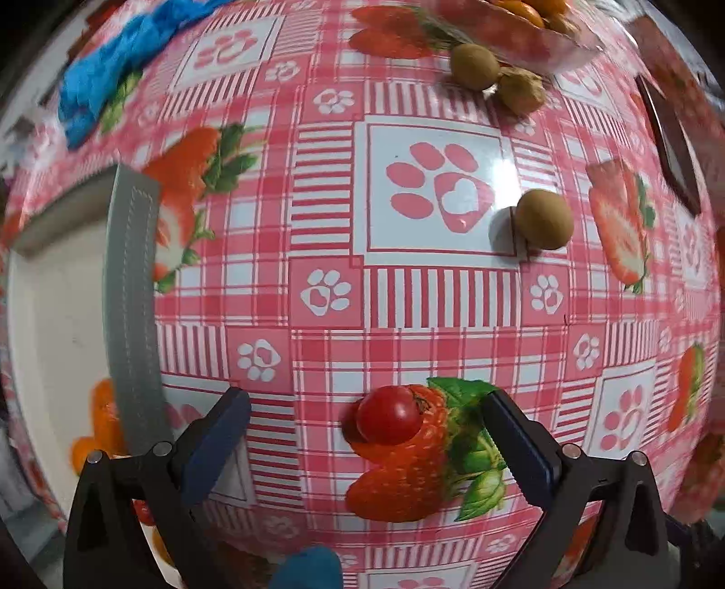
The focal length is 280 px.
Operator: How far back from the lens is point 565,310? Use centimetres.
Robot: 10.8cm.
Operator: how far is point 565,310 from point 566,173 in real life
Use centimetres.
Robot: 7.3cm.
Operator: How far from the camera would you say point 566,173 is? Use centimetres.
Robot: 10.7cm.
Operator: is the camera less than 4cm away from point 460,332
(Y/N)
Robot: N.
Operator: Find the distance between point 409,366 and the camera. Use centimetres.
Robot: 10.9cm.
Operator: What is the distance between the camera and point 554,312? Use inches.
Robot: 4.3in.
